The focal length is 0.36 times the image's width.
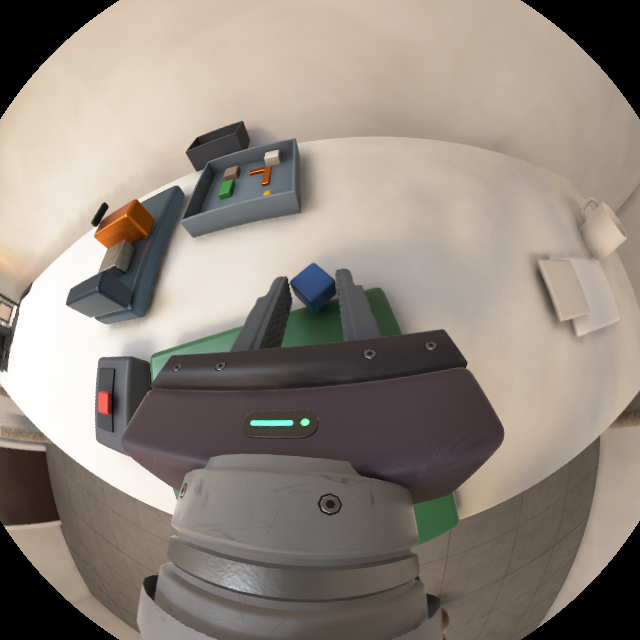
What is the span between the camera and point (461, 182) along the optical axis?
281 millimetres

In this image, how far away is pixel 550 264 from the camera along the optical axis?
7.53 inches

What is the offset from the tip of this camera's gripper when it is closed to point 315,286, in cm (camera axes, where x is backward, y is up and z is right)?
(0.9, -0.2, 0.2)

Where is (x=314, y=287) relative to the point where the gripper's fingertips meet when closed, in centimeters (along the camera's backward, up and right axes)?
(0.9, -0.3, 0.1)

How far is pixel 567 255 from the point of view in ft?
0.703

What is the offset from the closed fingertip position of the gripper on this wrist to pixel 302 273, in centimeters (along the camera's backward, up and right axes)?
(0.4, 1.0, -0.9)

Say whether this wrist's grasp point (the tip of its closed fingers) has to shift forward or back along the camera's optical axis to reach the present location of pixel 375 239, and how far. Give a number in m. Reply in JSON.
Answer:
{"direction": "forward", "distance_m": 0.068}

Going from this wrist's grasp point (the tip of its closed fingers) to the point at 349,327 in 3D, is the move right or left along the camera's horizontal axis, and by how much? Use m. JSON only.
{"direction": "right", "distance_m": 0.019}

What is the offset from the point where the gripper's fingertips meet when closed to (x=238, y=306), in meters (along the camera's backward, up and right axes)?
(-0.058, -0.013, -0.085)

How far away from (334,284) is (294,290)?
3.3 cm

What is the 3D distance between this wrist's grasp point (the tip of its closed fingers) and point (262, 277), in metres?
0.092

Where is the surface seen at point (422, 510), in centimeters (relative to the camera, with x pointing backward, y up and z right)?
(-13.3, -16.3, 8.8)

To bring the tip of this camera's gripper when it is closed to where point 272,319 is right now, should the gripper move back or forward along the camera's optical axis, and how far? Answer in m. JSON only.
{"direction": "back", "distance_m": 0.058}

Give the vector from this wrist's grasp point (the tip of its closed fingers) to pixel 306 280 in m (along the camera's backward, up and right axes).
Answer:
(0.006, 0.004, -0.005)

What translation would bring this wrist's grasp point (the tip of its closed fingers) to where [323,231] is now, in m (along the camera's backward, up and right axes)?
(-0.081, 0.081, 0.010)

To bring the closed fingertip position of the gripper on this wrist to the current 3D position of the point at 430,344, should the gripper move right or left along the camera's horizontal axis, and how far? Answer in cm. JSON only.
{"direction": "right", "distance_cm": 4.1}

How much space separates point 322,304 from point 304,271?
3.1 centimetres

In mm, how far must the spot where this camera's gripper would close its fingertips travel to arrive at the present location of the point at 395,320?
80

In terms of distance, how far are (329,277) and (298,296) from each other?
0.103 ft

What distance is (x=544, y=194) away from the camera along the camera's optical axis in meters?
0.267
